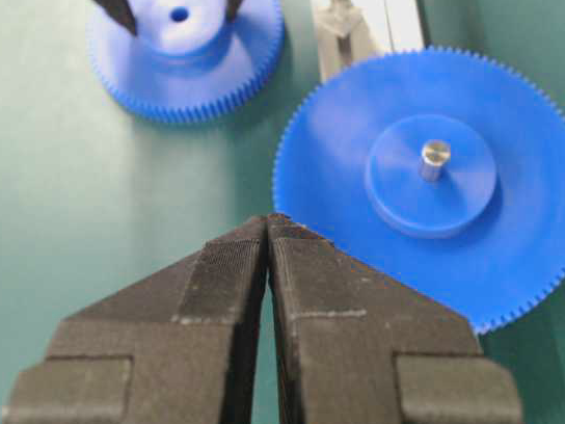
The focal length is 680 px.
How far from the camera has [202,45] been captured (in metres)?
0.388

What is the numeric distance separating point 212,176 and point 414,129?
0.407 ft

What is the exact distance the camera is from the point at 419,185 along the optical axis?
310 mm

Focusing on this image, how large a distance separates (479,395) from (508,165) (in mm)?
266

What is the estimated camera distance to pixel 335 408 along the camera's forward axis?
0.071 meters

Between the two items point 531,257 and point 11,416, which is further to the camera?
point 531,257

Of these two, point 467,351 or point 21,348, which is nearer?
point 467,351

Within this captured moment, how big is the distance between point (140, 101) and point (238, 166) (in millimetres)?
69

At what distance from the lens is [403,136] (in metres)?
0.319

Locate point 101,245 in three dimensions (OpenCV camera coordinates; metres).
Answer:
(-0.101, 0.019, 0.376)

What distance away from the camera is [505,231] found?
30.9 centimetres

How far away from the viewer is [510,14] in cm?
41.0

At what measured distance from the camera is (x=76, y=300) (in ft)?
1.199

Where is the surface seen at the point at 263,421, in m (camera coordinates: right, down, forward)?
(-0.009, 0.102, 0.328)

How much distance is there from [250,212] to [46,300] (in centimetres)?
12.1

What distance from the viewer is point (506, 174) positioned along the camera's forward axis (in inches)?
12.56

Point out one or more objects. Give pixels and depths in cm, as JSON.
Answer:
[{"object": "small gear", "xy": [186, 41], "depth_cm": 38.9}]

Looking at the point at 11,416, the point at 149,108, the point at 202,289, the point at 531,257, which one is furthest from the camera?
the point at 149,108
